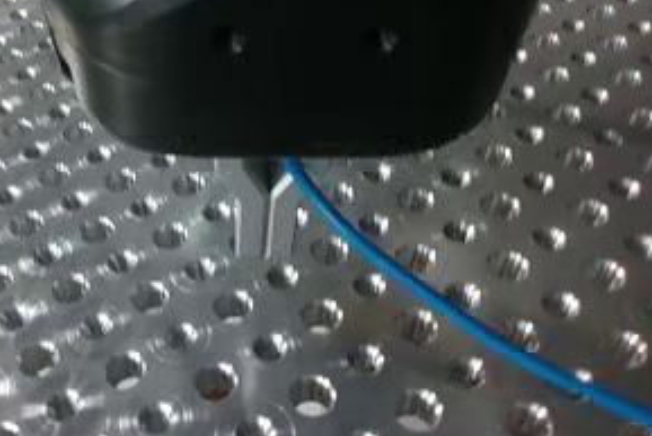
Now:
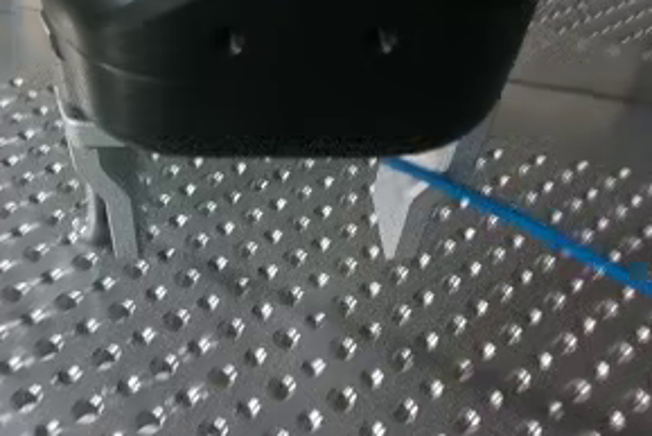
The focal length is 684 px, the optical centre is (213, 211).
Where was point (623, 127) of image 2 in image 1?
out of view
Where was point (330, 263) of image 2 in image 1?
[604, 75]
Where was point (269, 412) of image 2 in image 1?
[577, 245]
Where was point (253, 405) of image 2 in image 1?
[552, 238]
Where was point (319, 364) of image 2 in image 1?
[630, 186]
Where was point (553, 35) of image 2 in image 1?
out of view
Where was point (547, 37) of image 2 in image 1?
out of view
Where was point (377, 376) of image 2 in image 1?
out of view
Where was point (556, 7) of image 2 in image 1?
out of view
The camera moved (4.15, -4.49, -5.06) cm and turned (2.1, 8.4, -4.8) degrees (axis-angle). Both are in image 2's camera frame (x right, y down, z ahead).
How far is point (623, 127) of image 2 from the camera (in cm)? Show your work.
Match in image 1: out of view, so can't triangulate
Depth ≈ 35.7 cm
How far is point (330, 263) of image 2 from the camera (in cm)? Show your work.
Match in image 1: (604, 75)
Lens distortion: small
Without the rotation = (604, 75) rotated by (-2.1, -8.4, 4.8) degrees = (487, 136)
Disparity in x = 487 − 330 = 157 px
Pixels from centre = 487 − 213 = 274 px
Depth = (focal length × move right − pixels from centre × move ahead) / disparity = (684 × 4.15 − 274 × (-5.06)) / 157 = (2838.6 − (-1386.44)) / 157 = 4225.04 / 157 = 26.9 cm
